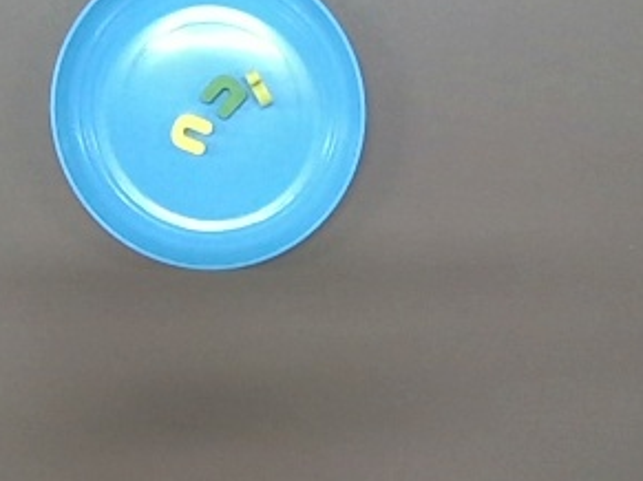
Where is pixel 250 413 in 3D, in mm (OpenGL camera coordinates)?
(-51, -125, -609)

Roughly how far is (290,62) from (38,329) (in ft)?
0.822

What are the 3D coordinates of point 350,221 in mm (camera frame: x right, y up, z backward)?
(19, 12, -588)

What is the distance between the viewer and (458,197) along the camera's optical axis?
59.0 cm

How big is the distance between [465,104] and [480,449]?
250 mm

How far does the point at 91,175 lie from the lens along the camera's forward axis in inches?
21.71

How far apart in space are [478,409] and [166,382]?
0.742 feet

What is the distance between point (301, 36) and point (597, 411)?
343 millimetres

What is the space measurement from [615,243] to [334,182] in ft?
0.673

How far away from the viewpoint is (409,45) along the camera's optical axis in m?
0.568

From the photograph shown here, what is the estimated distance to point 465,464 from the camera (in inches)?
24.81

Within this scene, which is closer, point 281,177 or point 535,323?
point 281,177

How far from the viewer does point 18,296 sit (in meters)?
0.579

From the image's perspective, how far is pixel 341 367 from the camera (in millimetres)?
607

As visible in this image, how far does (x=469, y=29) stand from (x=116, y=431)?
0.368 metres

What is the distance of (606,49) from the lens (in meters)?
0.579

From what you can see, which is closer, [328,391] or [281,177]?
[281,177]

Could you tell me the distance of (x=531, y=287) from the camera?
1.992 feet

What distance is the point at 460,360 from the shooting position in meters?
0.614

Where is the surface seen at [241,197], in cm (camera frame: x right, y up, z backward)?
(-5.3, 2.8, -57.0)

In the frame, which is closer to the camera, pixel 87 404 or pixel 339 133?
pixel 339 133
